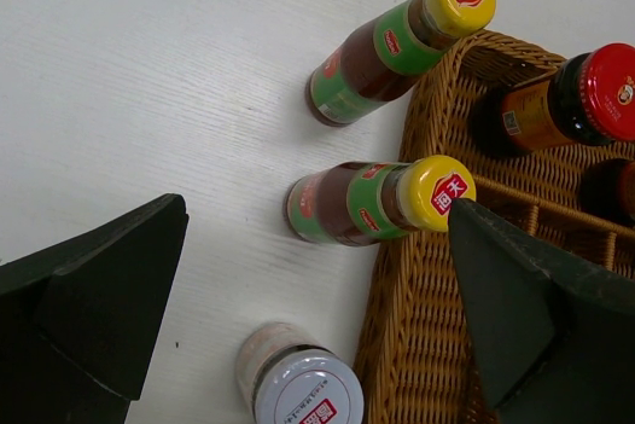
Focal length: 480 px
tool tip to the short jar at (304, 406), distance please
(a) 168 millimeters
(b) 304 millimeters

a

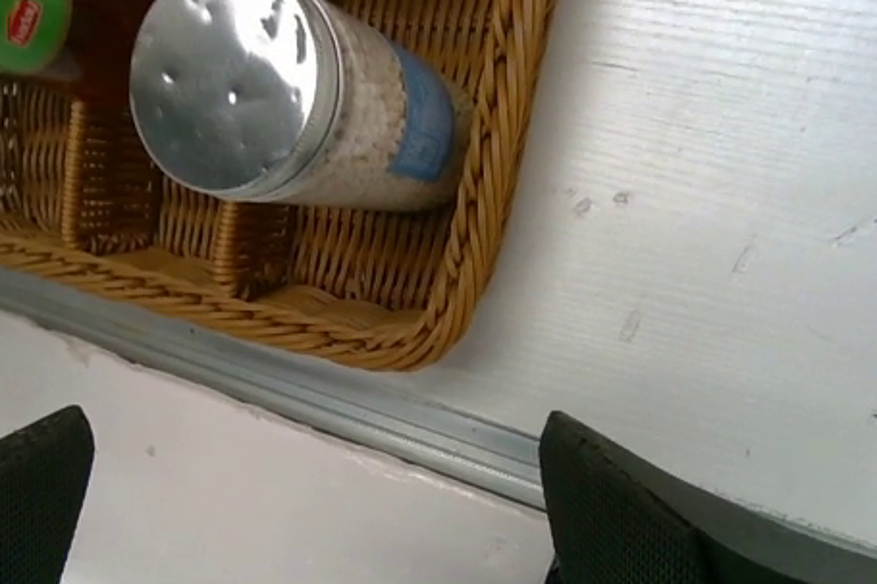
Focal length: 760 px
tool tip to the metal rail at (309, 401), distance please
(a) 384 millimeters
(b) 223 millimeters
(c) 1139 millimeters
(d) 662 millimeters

b

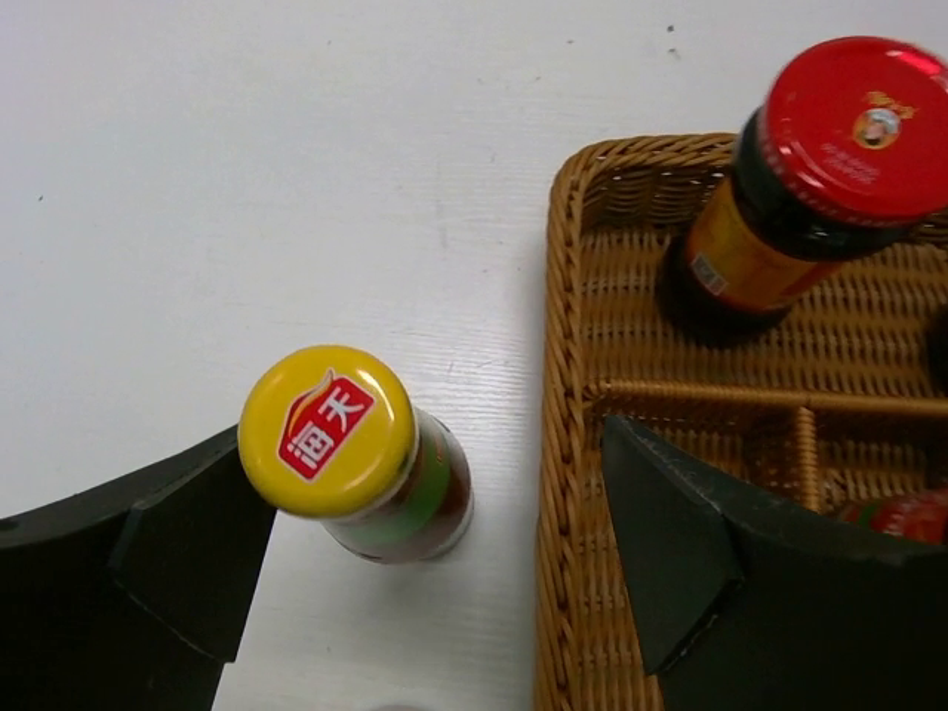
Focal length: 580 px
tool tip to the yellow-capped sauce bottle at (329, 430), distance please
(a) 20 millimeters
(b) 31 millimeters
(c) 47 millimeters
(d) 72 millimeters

c

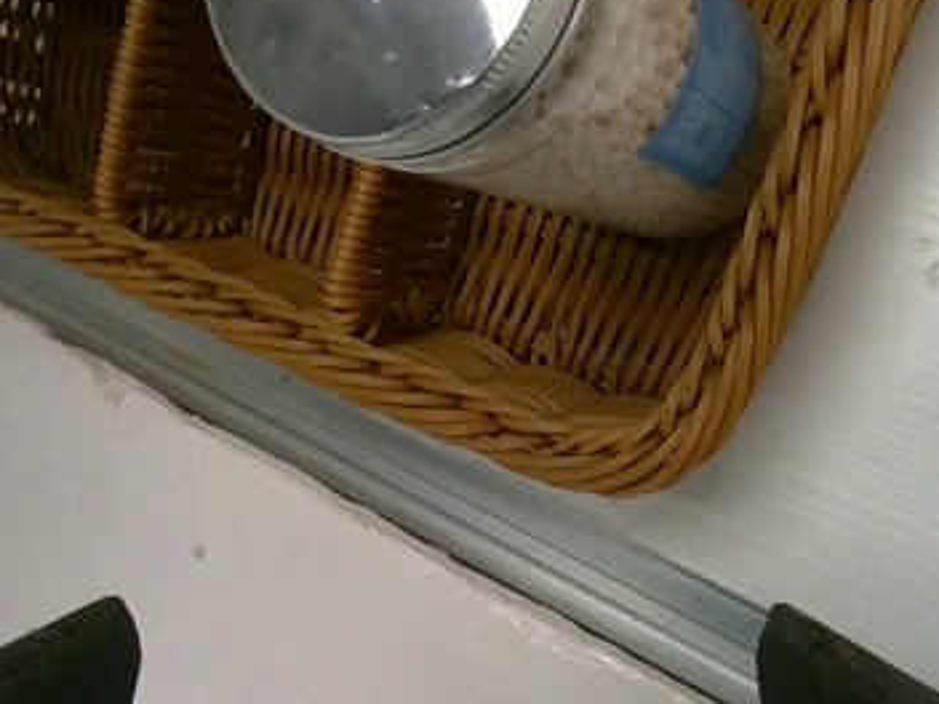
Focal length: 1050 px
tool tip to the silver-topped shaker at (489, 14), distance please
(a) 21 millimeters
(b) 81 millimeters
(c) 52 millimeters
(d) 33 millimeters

b

